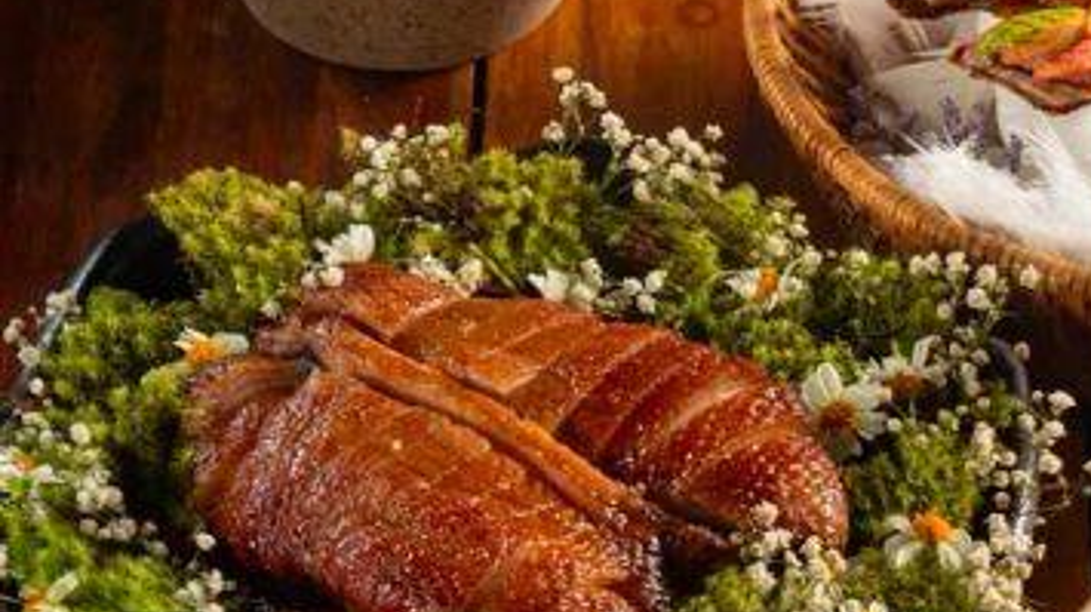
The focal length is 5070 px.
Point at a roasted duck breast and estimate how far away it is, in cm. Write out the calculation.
Position in the image: (616, 398)
Opposite edges: (315, 293), (843, 496)
Size in pixels = √((843 − 315)² + (496 − 293)²) = 566 px
Physical size ≈ 11.5 cm
Distance from the camera = focal length × physical size / size in pixels = 5070 × 11.5 / 566 = 103.0 cm
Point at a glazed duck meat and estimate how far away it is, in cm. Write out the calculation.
Position in the image: (496, 475)
Opposite edges: (189, 425), (846, 518)
Size in pixels = √((846 − 189)² + (518 − 425)²) = 664 px
Physical size ≈ 13.2 cm
Distance from the camera = focal length × physical size / size in pixels = 5070 × 13.2 / 664 = 100.8 cm
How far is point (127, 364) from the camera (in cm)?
104.7
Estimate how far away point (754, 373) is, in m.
1.037
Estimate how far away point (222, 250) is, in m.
1.063
